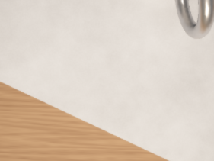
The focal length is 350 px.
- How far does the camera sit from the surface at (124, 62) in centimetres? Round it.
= 29
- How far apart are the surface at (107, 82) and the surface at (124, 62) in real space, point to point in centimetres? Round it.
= 2
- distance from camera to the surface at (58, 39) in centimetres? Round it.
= 29
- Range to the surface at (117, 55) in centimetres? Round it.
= 29
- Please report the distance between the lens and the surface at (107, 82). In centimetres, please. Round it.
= 29
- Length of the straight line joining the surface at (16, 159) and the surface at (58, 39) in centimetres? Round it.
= 11
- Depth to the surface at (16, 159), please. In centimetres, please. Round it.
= 30
